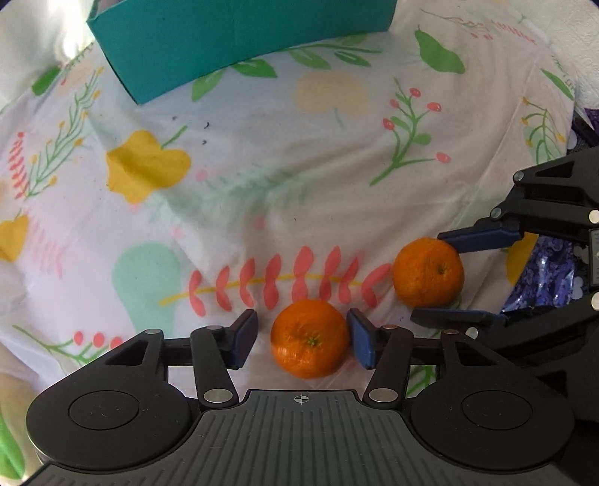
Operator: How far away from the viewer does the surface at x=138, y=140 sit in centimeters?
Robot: 19.2 cm
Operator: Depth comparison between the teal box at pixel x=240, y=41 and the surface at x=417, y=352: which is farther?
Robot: the teal box at pixel x=240, y=41
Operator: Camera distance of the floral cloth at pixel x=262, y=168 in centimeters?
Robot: 18.6 cm
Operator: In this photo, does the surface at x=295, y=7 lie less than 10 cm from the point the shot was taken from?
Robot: no
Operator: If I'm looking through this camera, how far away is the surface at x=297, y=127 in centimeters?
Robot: 19.6 cm
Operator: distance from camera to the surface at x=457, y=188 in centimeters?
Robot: 18.5 cm
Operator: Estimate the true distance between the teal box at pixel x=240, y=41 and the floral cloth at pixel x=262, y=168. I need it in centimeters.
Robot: 12.9 cm
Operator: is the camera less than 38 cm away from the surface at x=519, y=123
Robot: yes
